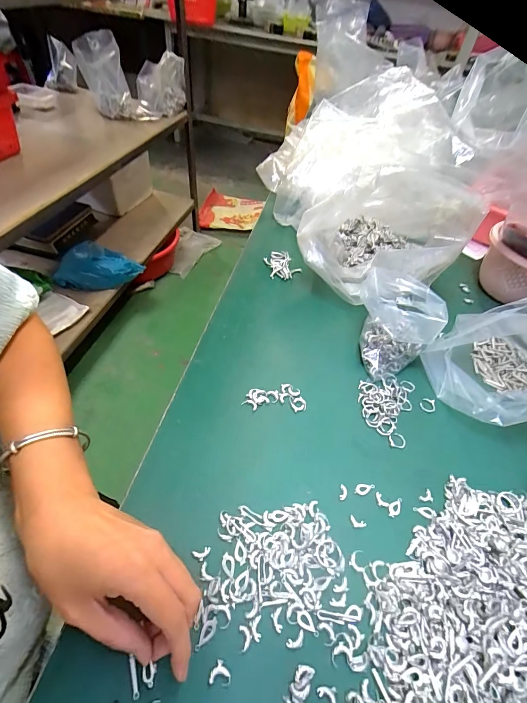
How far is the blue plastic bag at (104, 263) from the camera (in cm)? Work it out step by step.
Opposite edges: (57, 267), (144, 267)
Physical size ≈ 31.1 cm
Apparent size = 144 - 57 = 87 px
Focal length ≈ 330 px
Distance = focal length · physical size / apparent size = 330 · 31.1 / 87 = 118.0 cm
